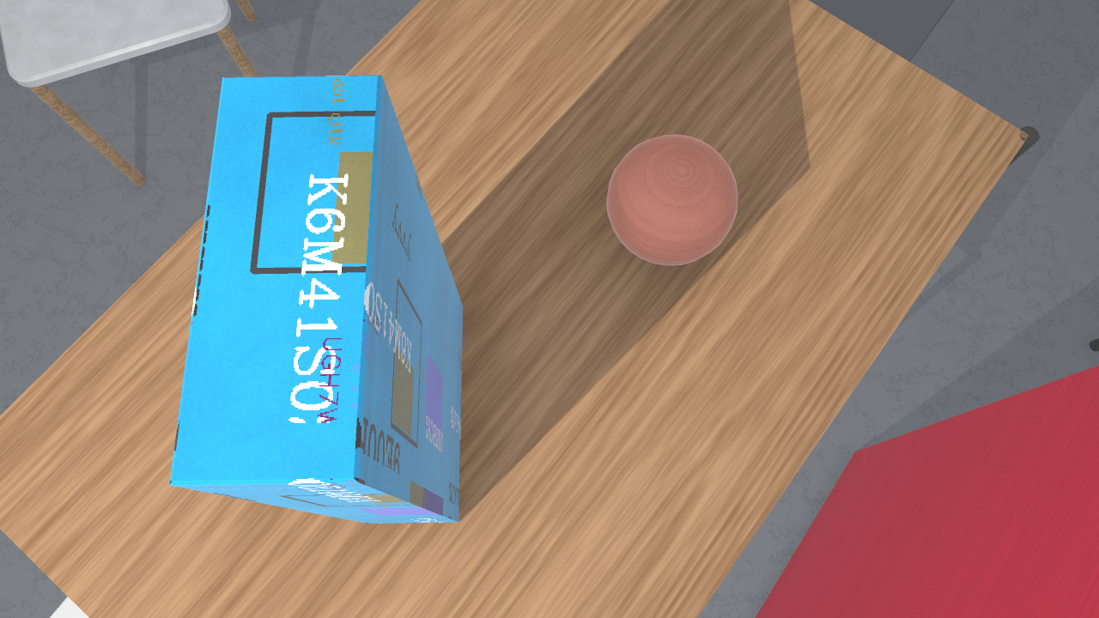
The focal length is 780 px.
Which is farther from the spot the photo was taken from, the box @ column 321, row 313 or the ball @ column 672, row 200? Between the ball @ column 672, row 200 and the box @ column 321, row 313, the one that lies farther from the camera is the ball.
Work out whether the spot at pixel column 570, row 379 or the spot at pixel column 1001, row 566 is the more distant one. Depth comparison of the spot at pixel column 570, row 379 and the spot at pixel column 1001, row 566: the farther is the spot at pixel column 1001, row 566.
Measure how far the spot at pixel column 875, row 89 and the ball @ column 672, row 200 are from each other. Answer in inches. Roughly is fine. distance from the spot at pixel column 875, row 89 to the ball @ column 672, row 200 is roughly 6 inches
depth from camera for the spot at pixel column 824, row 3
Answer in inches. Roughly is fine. The distance from the camera to the spot at pixel column 824, row 3 is 52 inches.
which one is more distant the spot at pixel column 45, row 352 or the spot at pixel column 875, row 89 Between the spot at pixel column 875, row 89 and the spot at pixel column 45, row 352, the one that lies farther from the camera is the spot at pixel column 45, row 352.
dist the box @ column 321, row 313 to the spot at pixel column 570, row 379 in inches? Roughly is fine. The direct distance between the box @ column 321, row 313 and the spot at pixel column 570, row 379 works out to 8 inches.
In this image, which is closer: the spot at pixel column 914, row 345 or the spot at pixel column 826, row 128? Looking at the spot at pixel column 914, row 345 and the spot at pixel column 826, row 128, what sits nearer the lens is the spot at pixel column 826, row 128.
